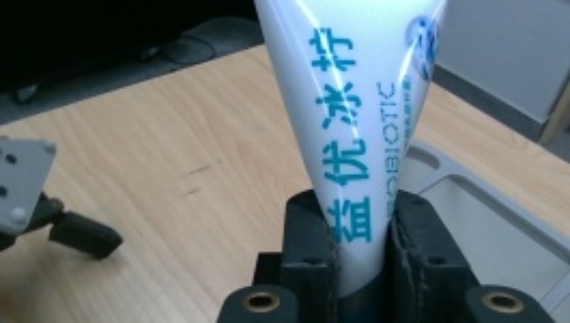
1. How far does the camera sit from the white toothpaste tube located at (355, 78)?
Approx. 3.4 inches
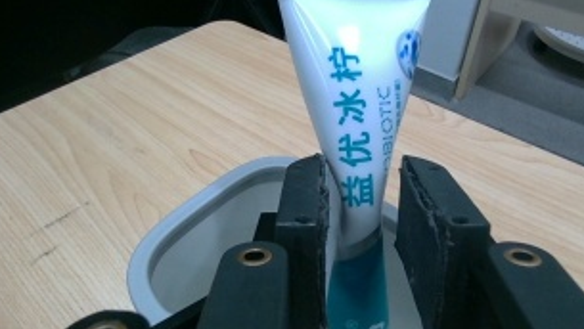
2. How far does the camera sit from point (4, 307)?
Approx. 9.6 inches
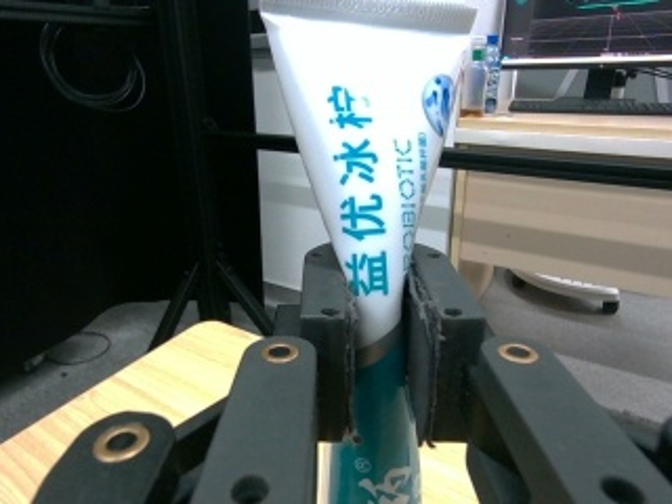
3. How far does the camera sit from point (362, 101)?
Approx. 3.4 inches
